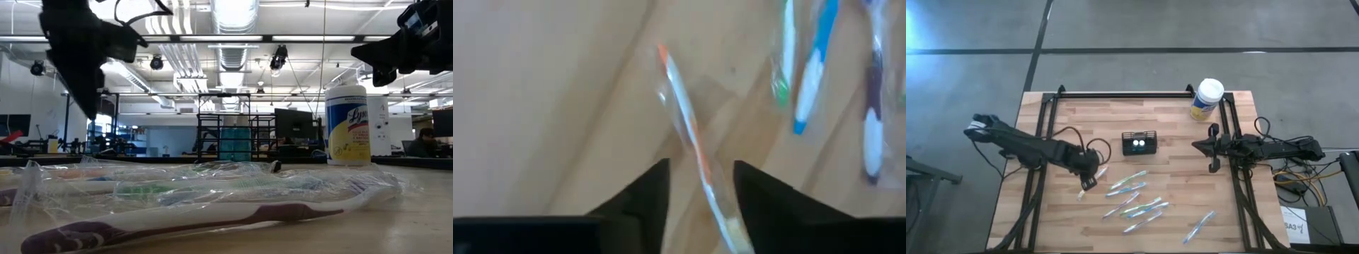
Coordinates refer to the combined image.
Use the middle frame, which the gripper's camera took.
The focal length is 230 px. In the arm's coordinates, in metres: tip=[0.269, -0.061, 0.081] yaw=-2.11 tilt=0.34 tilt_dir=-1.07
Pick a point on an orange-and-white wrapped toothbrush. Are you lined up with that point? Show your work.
Orange-and-white wrapped toothbrush: pixel (690, 130)
Going straight down, the gripper lands at: (676, 147)
Gap right in the image: about 0.011 m
Gap up in the image: about 0.013 m
Image right, in the arm's axes = (cos(yaw), sin(yaw)) = (cos(-2.11), sin(-2.11)) = (-0.513, -0.858)
Image up, in the arm's axes = (-sin(yaw), cos(yaw)) = (0.858, -0.513)
Move = gap right * image right + gap up * image up = 0.011 * (-0.513, -0.858) + 0.013 * (0.858, -0.513) = (0.006, -0.016) m
Target = tip + move = (0.269, -0.061) + (0.006, -0.016) = (0.275, -0.077) m
Distance to move = sqrt(0.006^2 + (-0.016)^2) = 0.017 m
Lined up (within 0.02 m)? 0.017 < 0.02, so yes
